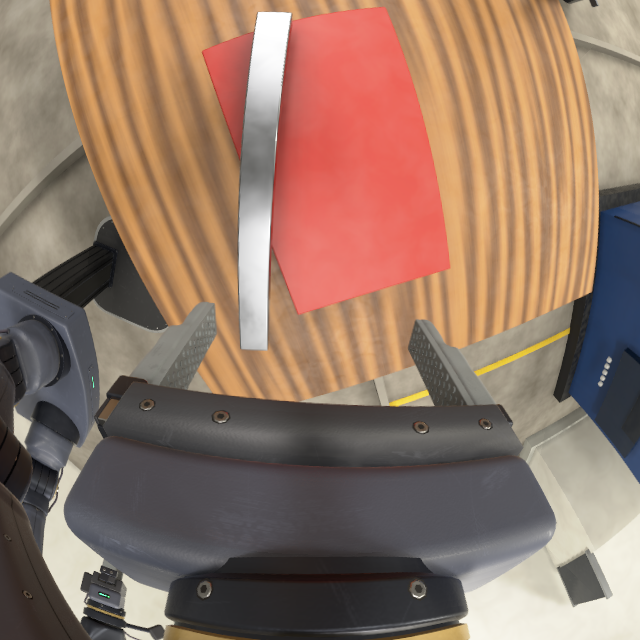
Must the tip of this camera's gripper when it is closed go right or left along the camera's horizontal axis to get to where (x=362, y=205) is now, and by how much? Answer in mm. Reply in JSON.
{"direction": "right", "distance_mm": 53}

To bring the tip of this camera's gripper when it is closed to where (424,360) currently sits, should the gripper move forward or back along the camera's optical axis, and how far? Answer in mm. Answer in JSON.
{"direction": "back", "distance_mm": 21}

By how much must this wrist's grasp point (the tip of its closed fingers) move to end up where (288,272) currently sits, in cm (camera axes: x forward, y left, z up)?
(20.1, 3.6, 6.2)

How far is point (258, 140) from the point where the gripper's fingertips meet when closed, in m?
0.210

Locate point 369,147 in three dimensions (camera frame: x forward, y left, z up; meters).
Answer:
(0.297, -0.056, 0.196)

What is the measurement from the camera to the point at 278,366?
1.916 ft

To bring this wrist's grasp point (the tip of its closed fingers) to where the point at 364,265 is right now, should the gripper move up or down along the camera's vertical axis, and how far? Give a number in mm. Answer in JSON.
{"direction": "up", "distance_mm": 72}

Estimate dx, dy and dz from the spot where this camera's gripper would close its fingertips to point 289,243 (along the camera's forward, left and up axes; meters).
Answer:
(0.183, 0.034, 0.095)

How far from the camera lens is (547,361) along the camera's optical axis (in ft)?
6.306

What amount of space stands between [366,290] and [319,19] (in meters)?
0.349

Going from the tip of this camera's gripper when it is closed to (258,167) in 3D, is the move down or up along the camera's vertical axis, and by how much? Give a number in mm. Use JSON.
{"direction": "up", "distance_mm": 156}

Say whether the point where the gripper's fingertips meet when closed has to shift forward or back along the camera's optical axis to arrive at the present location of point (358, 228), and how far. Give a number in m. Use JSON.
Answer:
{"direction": "forward", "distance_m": 0.181}

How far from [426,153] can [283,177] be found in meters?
0.172

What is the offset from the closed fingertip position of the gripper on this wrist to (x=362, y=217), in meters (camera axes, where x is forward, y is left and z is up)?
(0.175, -0.053, 0.125)

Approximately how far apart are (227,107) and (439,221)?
289 millimetres

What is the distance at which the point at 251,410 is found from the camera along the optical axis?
7.1 centimetres

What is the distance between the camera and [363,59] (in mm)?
242

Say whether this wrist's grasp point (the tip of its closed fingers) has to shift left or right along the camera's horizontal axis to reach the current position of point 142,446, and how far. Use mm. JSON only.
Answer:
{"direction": "left", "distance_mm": 37}

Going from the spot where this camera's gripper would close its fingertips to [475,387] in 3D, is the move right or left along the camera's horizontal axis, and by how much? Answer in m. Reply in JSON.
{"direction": "right", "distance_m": 0.065}

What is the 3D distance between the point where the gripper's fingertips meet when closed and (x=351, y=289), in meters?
0.228
